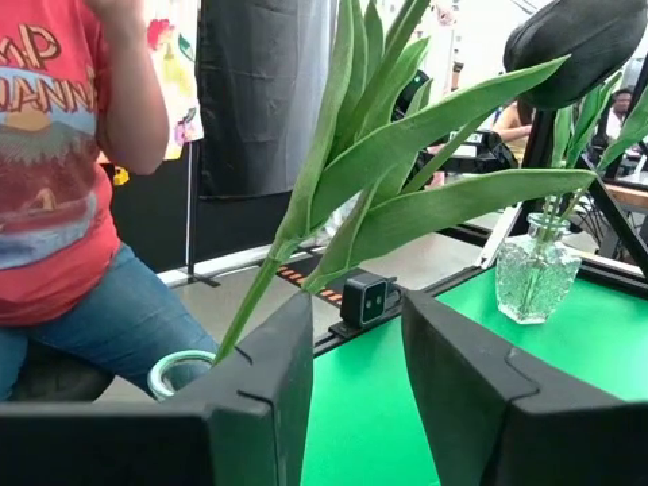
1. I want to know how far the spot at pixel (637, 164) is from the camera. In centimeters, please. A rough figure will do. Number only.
221
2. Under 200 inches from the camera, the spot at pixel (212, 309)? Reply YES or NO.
YES
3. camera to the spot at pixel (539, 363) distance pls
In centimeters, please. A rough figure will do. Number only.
7
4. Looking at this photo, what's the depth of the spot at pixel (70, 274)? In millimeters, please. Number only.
619
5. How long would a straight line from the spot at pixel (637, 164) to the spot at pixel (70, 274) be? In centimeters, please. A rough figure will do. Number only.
255
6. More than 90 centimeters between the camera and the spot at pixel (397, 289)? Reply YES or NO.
NO
